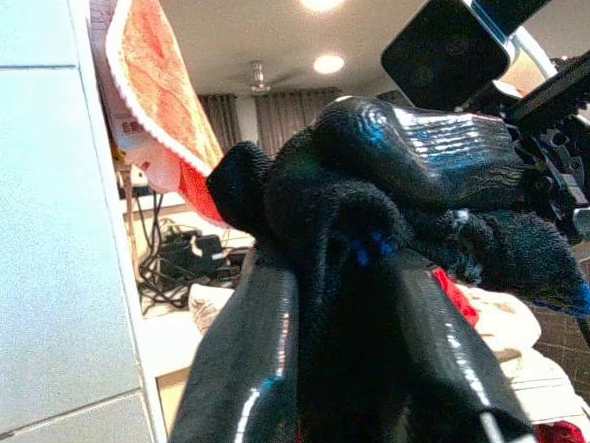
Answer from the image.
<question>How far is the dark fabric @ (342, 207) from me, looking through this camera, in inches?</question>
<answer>3.0 inches</answer>
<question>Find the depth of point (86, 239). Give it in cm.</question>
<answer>34.3 centimeters</answer>
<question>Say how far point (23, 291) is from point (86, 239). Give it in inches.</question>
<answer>2.4 inches</answer>
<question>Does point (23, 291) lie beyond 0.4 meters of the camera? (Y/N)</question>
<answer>N</answer>
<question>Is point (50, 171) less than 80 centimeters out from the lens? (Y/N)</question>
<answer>Y</answer>
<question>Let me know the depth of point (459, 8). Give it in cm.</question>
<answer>14.9 centimeters</answer>
